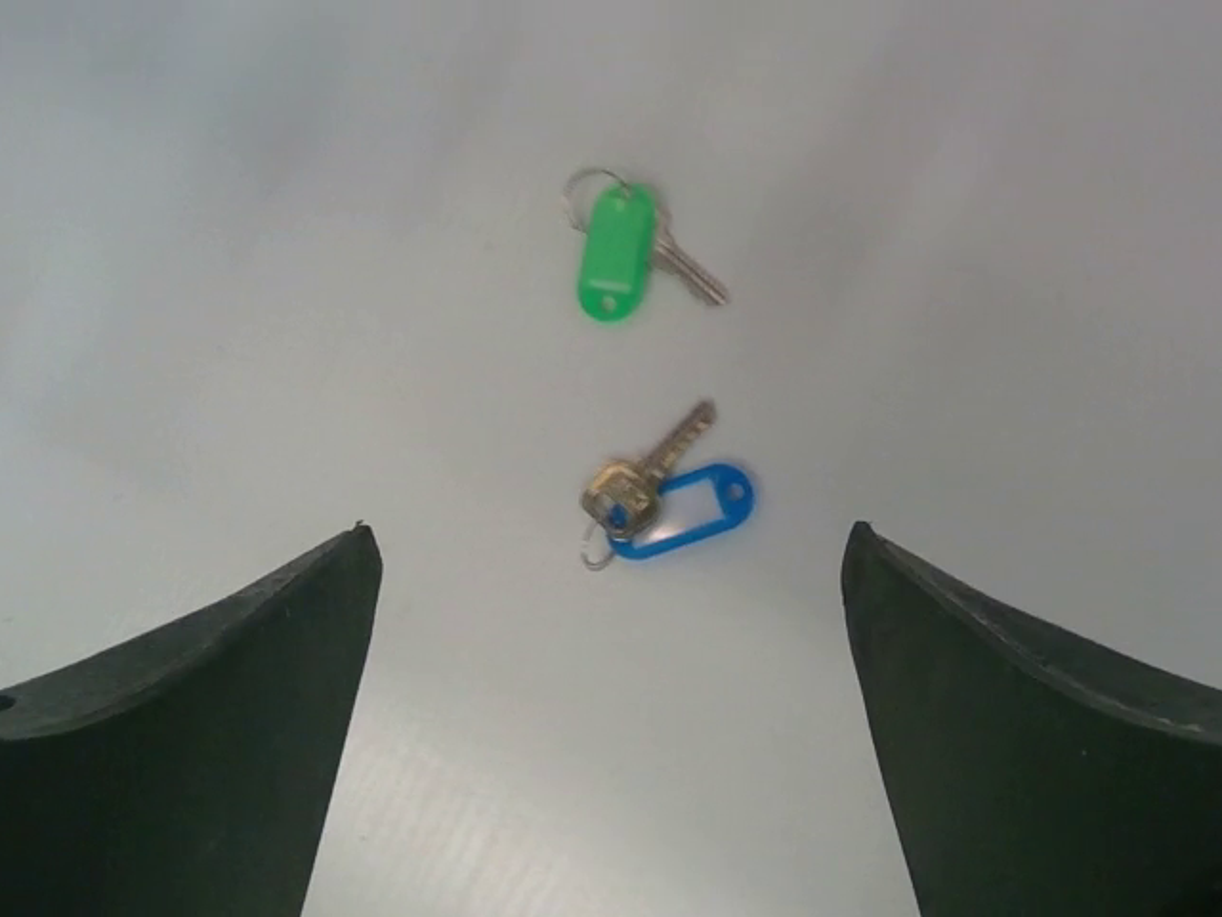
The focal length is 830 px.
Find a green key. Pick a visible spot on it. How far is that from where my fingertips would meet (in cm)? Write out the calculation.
Where the fingertips would meet: pixel (607, 552), depth: about 14.9 cm
Green key: pixel (623, 224), depth: about 27.6 cm
Ahead = object depth - fingertip depth = 27.6 - 14.9 = 12.7 cm
Right of the fingertips: about 0.4 cm
Down from the fingertips: about -9.5 cm
Straight-line distance = sqrt(ahead^2 + right^2 + down^2) = sqrt(12.7^2 + 0.4^2 + (-9.5)^2) = 15.9 cm
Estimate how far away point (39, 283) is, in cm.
31.9
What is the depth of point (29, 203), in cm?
32.7
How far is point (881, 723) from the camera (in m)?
0.128
